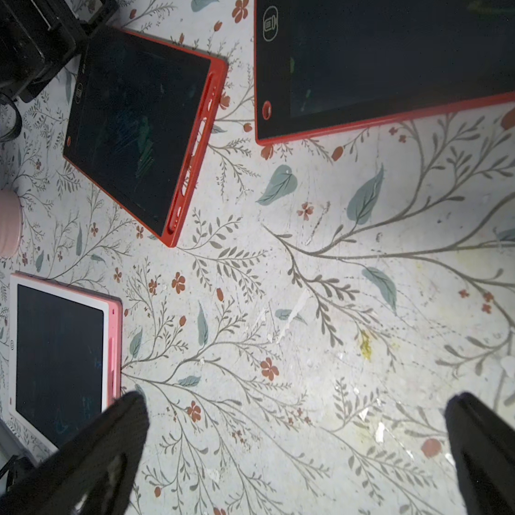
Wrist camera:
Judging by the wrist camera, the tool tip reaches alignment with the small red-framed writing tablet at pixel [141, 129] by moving up.
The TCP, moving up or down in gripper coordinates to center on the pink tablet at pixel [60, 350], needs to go 7.2 in down.
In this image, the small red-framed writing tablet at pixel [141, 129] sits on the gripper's left.
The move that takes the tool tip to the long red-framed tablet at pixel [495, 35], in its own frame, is 3.4 in to the right, 3.9 in up and 3.9 in forward.
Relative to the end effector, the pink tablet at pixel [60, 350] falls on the left.
